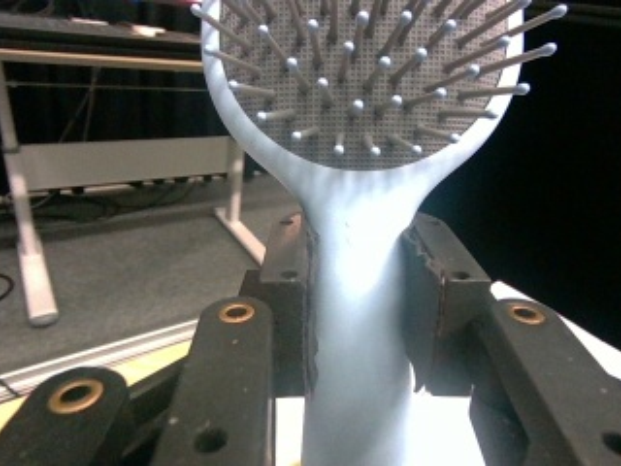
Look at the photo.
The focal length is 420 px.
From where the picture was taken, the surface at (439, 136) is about 84 millimetres away.
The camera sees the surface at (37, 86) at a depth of 1287 millimetres.
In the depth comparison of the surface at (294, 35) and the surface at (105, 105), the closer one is the surface at (294, 35).
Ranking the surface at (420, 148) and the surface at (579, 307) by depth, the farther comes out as the surface at (579, 307).
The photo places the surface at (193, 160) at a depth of 1657 millimetres.
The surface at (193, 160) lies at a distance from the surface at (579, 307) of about 1413 millimetres.
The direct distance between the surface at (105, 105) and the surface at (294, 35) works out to 1587 millimetres.
